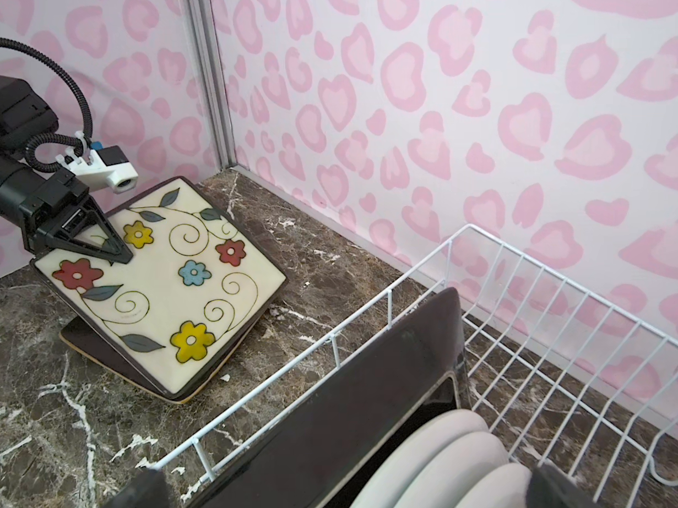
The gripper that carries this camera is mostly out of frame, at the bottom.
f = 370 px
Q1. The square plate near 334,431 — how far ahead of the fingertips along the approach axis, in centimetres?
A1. ~7.6 cm

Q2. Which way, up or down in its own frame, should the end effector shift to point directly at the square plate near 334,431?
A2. down

